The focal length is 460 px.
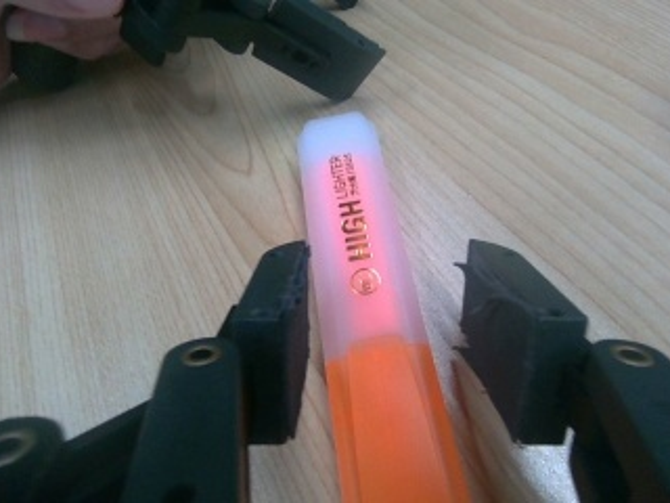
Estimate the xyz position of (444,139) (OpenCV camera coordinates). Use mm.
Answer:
(37, -37, 151)

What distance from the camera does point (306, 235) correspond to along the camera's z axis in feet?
0.45

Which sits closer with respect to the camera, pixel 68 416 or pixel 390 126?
pixel 68 416

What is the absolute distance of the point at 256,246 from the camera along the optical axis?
0.14m

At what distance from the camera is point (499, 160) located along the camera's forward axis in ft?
0.47

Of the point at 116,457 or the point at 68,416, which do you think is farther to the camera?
the point at 68,416

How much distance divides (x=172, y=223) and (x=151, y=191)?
0.02 meters

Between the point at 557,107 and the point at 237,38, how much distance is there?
4.24 inches

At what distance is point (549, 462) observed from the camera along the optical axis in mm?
93

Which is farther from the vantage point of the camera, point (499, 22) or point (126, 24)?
point (499, 22)

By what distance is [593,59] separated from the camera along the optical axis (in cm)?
16.2

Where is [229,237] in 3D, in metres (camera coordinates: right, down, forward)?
(-0.033, -0.004, 0.142)

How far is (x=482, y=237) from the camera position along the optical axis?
127 millimetres

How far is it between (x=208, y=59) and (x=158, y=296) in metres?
0.12

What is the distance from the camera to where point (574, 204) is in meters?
0.13

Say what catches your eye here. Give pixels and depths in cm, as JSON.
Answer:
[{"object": "orange highlighter", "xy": [346, 210], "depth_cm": 12.2}]

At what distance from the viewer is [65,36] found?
0.17 metres

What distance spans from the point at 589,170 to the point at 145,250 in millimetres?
138
